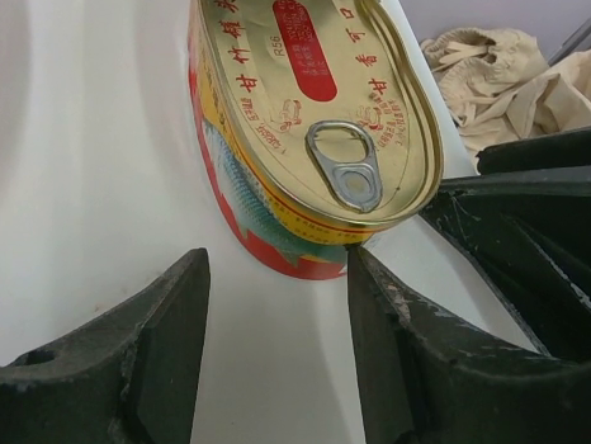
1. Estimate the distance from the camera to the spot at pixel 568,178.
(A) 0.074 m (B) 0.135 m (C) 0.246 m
B
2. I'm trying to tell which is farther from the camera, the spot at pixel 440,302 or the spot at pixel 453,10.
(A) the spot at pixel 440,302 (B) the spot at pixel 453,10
B
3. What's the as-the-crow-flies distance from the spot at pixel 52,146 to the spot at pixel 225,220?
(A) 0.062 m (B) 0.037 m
A
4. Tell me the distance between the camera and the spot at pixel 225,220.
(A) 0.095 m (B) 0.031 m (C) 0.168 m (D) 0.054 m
C
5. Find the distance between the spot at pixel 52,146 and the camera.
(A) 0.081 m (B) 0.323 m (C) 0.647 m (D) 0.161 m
D
